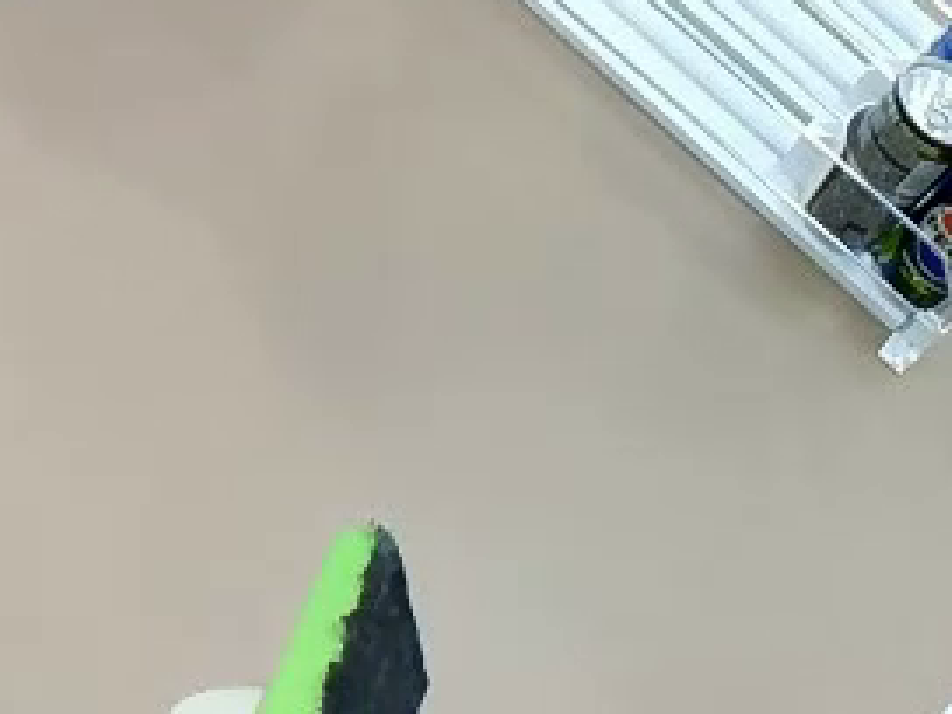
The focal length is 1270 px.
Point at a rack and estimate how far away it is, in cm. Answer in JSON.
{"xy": [747, 8], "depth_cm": 76.4}
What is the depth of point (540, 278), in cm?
62.9
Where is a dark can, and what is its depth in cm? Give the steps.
Pixel: (925, 124)
Edges: (859, 113), (933, 187)
Size in the image = √((933 - 859)² + (187 - 113)²) = 105 px
Physical size ≈ 5.3 cm
Distance from the camera = focal length · physical size / size in the image = 1270 · 5.3 / 105 = 64.1 cm
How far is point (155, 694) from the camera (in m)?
0.466
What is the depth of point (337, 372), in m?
0.567
